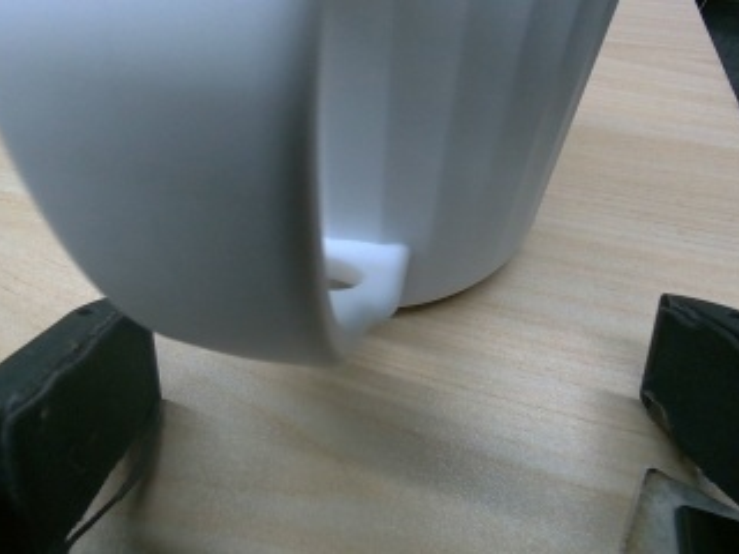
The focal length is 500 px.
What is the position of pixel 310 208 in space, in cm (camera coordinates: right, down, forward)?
(-0.4, -0.5, 3.6)

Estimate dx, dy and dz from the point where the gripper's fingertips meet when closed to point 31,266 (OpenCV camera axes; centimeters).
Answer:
(-8.7, -0.9, 0.6)

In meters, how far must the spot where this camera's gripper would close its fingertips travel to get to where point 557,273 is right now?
0.04

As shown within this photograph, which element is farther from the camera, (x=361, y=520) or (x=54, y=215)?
(x=361, y=520)

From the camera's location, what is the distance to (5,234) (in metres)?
0.13

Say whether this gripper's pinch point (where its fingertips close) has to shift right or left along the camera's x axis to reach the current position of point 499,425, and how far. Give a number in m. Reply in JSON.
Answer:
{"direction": "right", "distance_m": 0.020}

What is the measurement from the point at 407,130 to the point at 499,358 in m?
0.06

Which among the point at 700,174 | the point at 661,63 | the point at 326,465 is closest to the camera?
the point at 326,465

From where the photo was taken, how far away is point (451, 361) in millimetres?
105

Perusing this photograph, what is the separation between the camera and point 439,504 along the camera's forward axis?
8.7cm

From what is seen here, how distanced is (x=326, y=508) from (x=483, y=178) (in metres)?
0.06

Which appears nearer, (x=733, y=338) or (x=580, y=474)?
(x=733, y=338)

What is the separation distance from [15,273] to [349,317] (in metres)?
0.10

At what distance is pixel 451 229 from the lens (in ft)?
0.30

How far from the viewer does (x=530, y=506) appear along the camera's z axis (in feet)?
0.28

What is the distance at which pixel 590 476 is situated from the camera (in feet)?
0.30

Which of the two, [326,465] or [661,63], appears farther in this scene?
[661,63]

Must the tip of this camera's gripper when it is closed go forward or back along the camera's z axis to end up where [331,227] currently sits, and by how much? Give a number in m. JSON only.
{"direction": "back", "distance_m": 0.023}

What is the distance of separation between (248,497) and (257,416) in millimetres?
15

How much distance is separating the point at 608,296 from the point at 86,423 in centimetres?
10.8

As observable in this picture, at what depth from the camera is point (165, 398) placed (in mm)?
98

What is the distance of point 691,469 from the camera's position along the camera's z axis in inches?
3.23

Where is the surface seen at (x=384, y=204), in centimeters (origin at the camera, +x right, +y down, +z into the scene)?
(0.2, -1.2, 8.4)

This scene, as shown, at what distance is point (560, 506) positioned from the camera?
87mm

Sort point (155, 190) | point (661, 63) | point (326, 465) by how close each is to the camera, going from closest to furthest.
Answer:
1. point (155, 190)
2. point (326, 465)
3. point (661, 63)

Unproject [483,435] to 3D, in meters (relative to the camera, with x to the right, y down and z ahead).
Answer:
(0.021, 0.030, 0.095)

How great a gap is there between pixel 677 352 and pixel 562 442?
2.7 centimetres
